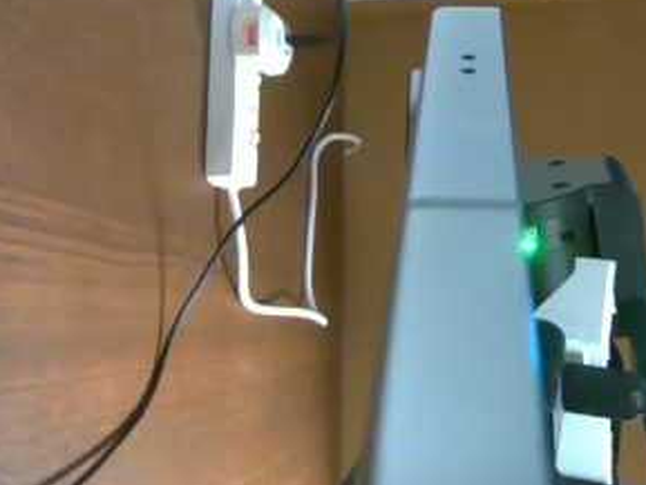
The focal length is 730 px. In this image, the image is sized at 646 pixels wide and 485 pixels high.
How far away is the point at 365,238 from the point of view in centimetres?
105.0

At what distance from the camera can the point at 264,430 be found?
2.474ft

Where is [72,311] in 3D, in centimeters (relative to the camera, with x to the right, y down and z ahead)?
(-14.3, 3.9, 46.3)

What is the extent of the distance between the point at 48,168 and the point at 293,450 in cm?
49.4

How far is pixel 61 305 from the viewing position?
45.4 cm

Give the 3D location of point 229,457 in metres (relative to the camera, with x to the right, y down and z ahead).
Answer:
(-0.077, 0.186, 0.673)

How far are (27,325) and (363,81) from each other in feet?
2.406

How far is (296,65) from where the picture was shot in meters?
0.854

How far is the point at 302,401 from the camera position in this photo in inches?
34.21

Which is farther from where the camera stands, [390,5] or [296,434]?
[390,5]

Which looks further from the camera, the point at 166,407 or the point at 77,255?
the point at 166,407

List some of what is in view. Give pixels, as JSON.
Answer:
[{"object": "phone", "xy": [454, 302]}]

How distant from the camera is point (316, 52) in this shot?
3.054 ft

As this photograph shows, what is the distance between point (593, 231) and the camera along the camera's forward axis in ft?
0.817

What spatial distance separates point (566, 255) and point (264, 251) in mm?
530

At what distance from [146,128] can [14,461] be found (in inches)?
9.10

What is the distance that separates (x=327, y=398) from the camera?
95.7cm

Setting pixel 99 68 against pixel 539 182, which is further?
pixel 99 68
